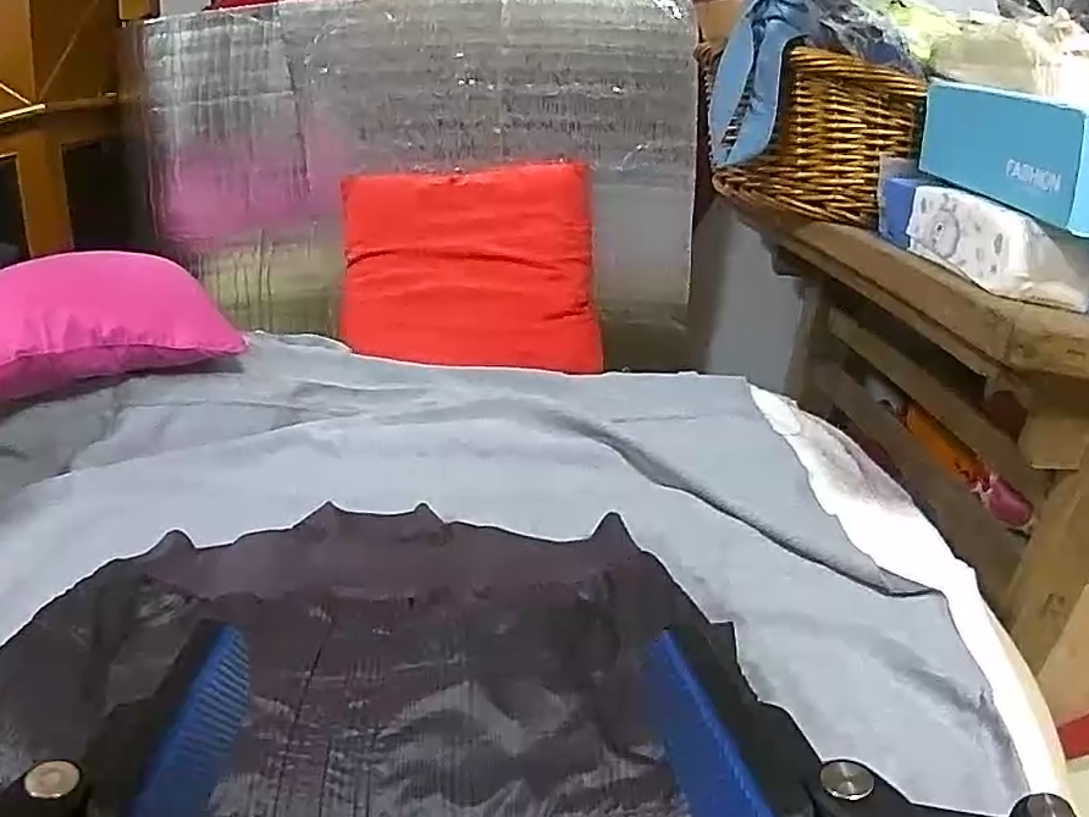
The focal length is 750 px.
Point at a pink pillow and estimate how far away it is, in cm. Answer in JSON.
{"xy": [75, 326], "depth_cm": 80.5}
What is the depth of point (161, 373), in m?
0.902
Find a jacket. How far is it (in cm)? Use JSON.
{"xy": [416, 693], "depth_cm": 42.2}
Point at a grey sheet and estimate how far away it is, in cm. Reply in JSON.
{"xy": [551, 448], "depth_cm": 81.5}
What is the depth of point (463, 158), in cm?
121.3
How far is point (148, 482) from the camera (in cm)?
78.8
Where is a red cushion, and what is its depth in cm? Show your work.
Location: (471, 265)
Endpoints: (344, 268), (593, 268)
Apparent size = 593 - 344 = 249 px
Actual size ≈ 39.8 cm
Depth = focal length × actual size / apparent size = 750 × 39.8 / 249 = 119.9 cm
